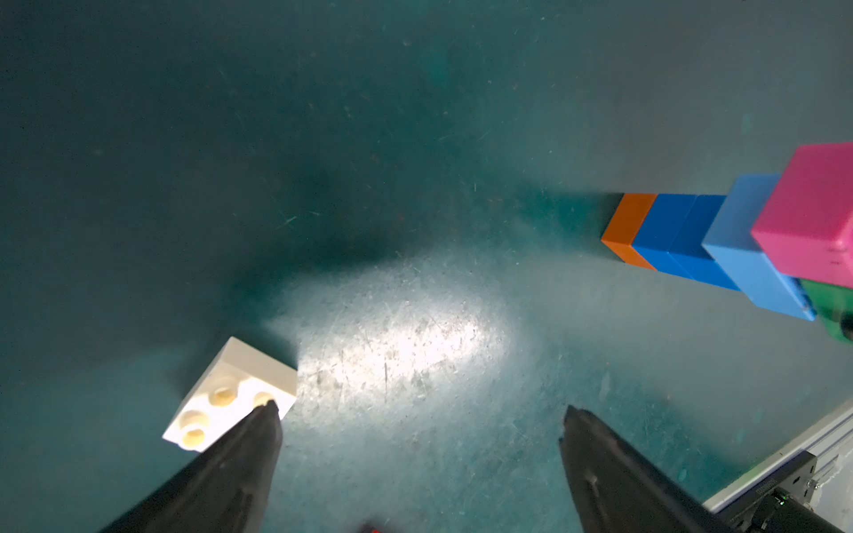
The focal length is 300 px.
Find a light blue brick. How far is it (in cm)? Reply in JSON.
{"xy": [749, 249], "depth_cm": 10.6}
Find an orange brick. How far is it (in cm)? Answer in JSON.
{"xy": [628, 228], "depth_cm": 16.5}
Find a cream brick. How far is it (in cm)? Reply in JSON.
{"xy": [234, 392], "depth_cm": 10.6}
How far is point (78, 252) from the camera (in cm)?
10.0
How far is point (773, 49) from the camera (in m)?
0.20
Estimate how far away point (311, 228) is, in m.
0.12
